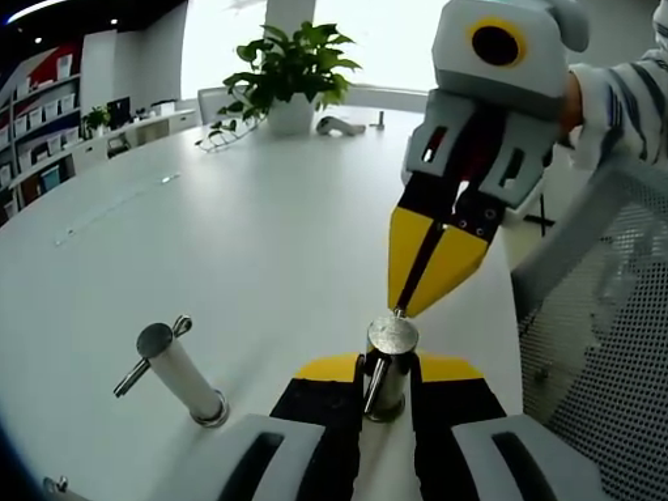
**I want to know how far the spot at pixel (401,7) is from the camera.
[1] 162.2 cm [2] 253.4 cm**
1

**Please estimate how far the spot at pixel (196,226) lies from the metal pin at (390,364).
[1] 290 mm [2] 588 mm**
1

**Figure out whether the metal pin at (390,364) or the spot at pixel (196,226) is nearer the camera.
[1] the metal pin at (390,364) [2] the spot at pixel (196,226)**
1

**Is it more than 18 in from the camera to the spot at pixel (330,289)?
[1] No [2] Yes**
1

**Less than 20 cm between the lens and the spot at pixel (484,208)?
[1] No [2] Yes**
2

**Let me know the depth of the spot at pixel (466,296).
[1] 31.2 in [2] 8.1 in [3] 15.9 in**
2

